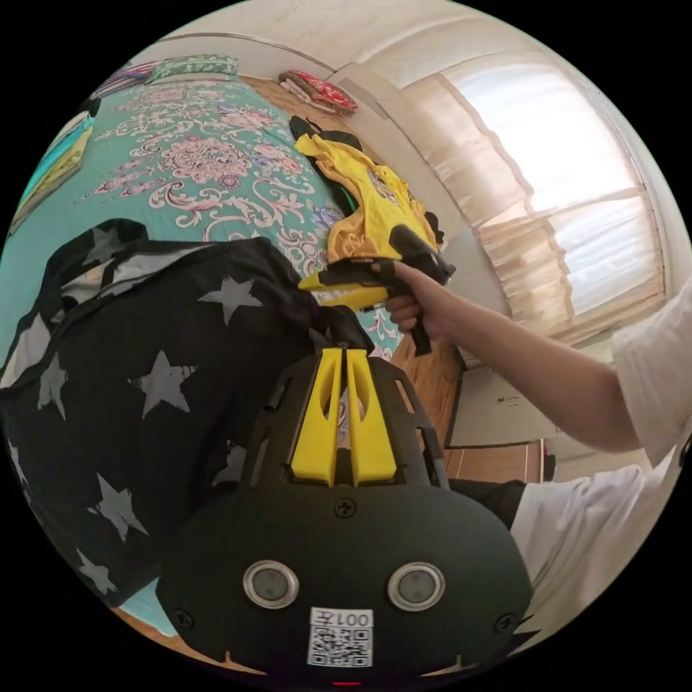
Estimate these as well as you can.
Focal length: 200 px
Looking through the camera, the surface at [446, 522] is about 4.0 cm away.
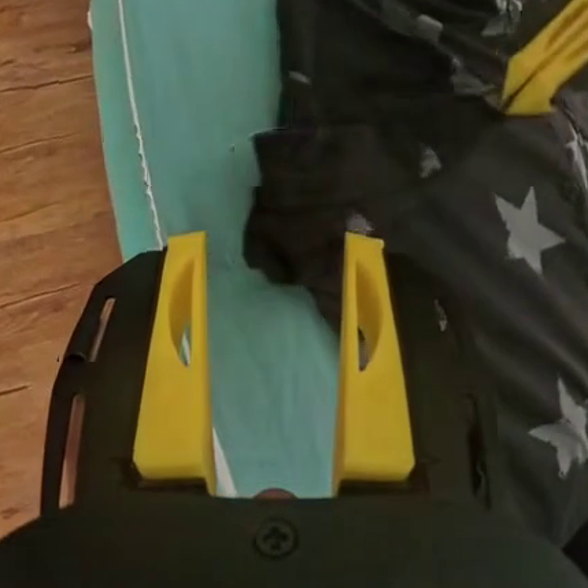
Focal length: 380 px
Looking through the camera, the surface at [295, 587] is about 4.6 cm away.
